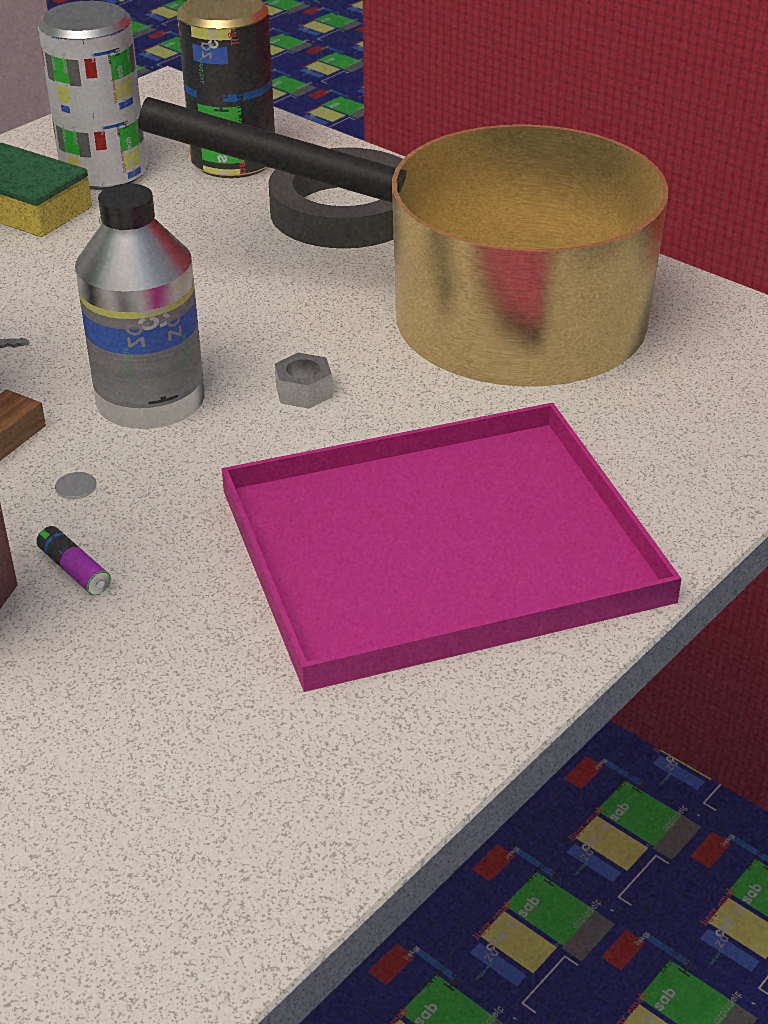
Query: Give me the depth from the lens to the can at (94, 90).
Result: 1.079 m
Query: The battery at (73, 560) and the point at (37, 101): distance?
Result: 0.803 m
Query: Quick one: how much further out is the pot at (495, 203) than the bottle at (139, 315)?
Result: 0.181 m
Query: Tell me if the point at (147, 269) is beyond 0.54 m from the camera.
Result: yes
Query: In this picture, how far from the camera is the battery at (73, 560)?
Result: 0.780 m
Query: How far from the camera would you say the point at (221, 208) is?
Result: 1.108 m
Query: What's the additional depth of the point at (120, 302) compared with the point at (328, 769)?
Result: 0.152 m
